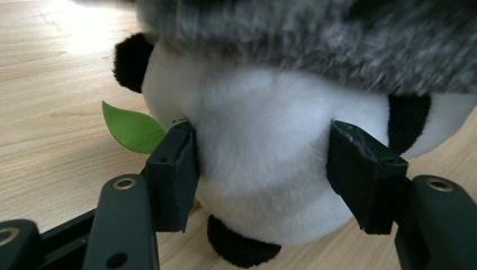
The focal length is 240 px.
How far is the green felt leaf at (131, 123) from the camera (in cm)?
15.8
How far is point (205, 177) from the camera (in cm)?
9.3
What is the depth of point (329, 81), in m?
0.095
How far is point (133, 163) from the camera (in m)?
0.155
